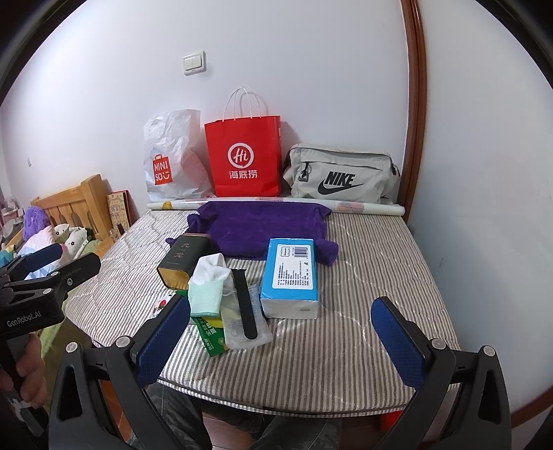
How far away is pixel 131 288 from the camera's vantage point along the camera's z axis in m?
0.397

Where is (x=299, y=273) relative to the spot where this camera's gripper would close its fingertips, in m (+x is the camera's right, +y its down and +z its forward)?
(0.029, 0.027, 0.227)

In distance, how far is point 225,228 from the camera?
580 mm

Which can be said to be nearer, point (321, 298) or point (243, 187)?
point (321, 298)

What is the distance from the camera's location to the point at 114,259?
47.7 cm

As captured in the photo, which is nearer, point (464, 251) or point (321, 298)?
point (321, 298)

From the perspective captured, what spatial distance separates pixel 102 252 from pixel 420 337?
3.741 feet

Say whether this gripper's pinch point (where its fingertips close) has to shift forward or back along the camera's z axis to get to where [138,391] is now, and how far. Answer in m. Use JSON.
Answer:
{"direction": "back", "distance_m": 0.089}

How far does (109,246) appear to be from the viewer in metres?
0.788

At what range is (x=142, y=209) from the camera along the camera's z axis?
93.0 centimetres

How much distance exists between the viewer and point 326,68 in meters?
0.552

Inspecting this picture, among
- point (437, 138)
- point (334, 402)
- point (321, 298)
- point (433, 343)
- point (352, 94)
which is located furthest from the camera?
point (352, 94)

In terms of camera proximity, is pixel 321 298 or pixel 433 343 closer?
pixel 433 343

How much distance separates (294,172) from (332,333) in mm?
513

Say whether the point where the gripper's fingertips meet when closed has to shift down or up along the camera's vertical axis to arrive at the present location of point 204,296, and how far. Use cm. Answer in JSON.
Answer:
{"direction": "down", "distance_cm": 5.9}

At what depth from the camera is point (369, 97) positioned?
59.4 centimetres

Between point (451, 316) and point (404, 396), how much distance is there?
38.7 centimetres

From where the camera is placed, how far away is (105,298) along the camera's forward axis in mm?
362

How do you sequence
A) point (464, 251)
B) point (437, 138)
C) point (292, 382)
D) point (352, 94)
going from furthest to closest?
point (352, 94) → point (437, 138) → point (464, 251) → point (292, 382)

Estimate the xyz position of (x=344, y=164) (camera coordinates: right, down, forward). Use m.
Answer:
(0.198, -0.221, 0.618)

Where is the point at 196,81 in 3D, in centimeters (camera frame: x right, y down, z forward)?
(-31.7, -57.4, 59.5)

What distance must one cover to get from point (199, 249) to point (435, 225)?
0.702 m

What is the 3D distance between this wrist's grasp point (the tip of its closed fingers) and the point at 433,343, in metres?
0.091

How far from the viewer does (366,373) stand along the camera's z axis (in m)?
0.257

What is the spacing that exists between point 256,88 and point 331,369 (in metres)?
0.809

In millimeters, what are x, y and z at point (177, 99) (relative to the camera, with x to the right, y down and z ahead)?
(-405, -529, 634)

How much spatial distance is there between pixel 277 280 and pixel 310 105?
61.1cm
